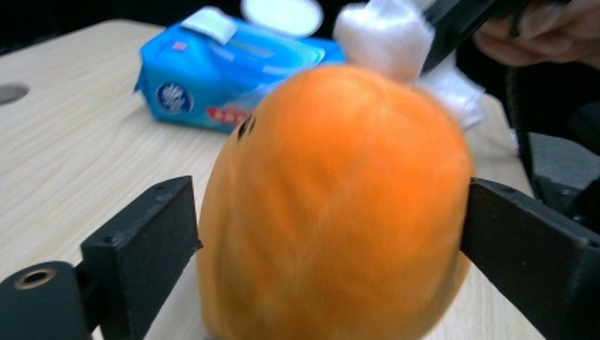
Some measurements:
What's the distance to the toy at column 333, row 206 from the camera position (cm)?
8.8 cm
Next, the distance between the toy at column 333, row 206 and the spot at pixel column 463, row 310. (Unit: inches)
5.7 in
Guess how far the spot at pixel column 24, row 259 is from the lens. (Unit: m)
0.182 m
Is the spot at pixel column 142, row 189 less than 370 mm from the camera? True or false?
True
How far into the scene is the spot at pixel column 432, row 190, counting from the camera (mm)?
79 mm
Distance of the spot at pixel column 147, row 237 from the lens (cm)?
6.9 cm
